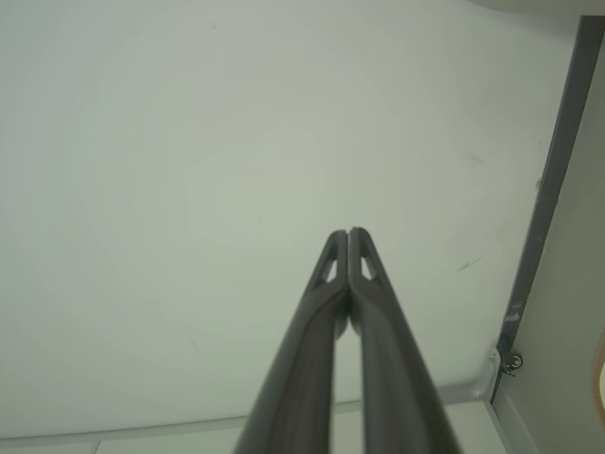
how much behind the spot at (549, 41) is the spot at (134, 314)
Roughly is fine.

approx. 26 cm

Roughly how far is the spot at (343, 17) from the spot at (5, 429) in the actual scene? Roughly is fine.

approx. 132 cm

More than 200 cm between the camera and the spot at (447, 347)? (Y/N)

N

Is the distance from the camera to the spot at (343, 17) smaller than the distance from the camera to the spot at (5, 429)? (Y/N)

Y

what depth is the spot at (470, 355) at
Roughly is fine.

approx. 94 cm

How far off is the spot at (47, 327) from whoever took this picture? Roughly is fine.

approx. 72 cm

I want to know how far the spot at (447, 347) is from the spot at (470, 355). Roughly is fine.

approx. 10 cm

